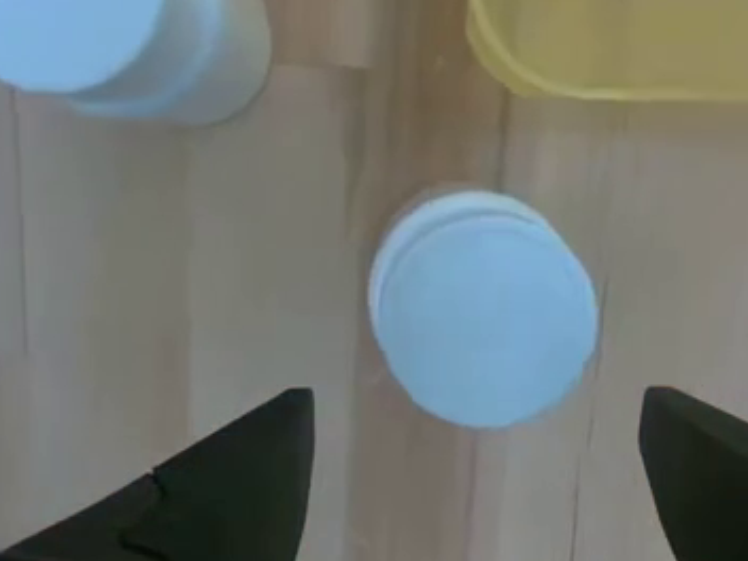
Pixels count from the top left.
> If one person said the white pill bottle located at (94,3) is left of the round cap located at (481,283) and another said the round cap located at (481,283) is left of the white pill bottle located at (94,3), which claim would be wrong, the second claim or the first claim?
The second claim.
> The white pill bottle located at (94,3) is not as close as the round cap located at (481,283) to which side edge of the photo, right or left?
Right.
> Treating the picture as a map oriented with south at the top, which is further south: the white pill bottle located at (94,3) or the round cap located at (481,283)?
The white pill bottle.
